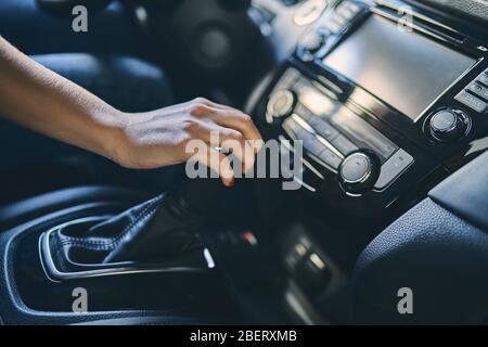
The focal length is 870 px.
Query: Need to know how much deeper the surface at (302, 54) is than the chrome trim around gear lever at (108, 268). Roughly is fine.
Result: Approximately 17 centimetres
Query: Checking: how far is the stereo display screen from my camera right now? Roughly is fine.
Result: Approximately 91 centimetres
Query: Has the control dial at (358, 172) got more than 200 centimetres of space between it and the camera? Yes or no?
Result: No
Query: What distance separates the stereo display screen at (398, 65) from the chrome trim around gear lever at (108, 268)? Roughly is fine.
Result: Approximately 37 centimetres
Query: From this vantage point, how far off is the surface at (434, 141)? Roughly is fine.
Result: Approximately 84 centimetres
